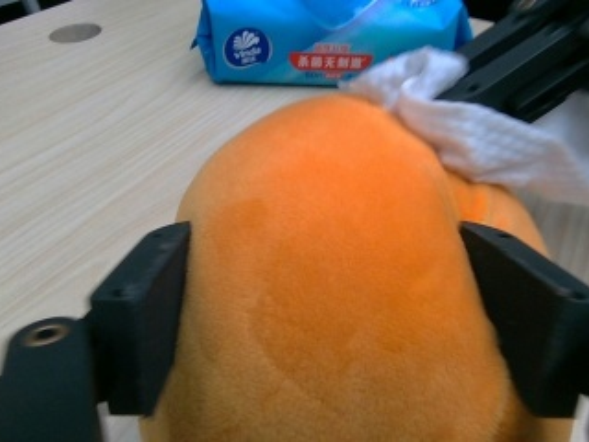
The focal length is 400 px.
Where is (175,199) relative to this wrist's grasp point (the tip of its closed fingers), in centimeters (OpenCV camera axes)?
(-7.7, -2.0, 11.7)

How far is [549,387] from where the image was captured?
69 mm

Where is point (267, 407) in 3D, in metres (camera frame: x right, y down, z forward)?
(-0.005, 0.034, 0.072)

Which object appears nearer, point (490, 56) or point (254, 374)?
point (254, 374)

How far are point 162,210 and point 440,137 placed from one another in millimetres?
161

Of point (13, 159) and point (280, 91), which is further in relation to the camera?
point (280, 91)

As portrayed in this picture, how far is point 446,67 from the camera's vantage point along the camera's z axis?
0.391 feet

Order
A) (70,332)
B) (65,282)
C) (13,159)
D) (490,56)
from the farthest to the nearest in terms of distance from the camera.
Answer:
1. (13,159)
2. (65,282)
3. (490,56)
4. (70,332)

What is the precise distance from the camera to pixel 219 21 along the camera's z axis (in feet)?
0.930

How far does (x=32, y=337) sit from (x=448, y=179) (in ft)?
0.318

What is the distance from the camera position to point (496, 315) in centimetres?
8.1

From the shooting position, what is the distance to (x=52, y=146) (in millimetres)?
265

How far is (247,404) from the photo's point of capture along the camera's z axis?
0.073 m

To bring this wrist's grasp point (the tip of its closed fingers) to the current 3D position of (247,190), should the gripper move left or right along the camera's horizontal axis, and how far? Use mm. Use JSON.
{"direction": "left", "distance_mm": 18}

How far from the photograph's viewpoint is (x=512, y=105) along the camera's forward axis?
0.117 meters

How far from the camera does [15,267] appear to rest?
0.647 ft

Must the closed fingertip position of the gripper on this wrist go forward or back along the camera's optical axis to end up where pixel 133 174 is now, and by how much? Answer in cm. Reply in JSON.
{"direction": "forward", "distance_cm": 13.2}

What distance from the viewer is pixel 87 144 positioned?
268 mm

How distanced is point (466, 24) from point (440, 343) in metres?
0.283

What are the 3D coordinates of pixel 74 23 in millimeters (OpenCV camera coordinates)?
(-230, -207, 411)

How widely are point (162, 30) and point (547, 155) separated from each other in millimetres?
389

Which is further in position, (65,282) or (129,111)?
(129,111)

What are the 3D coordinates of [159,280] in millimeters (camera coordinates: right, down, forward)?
(-25, 11, 73)

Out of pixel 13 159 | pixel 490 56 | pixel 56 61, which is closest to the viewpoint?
pixel 490 56

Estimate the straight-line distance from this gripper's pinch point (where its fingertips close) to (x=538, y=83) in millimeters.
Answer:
79

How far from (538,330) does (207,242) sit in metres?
0.066

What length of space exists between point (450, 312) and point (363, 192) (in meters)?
0.030
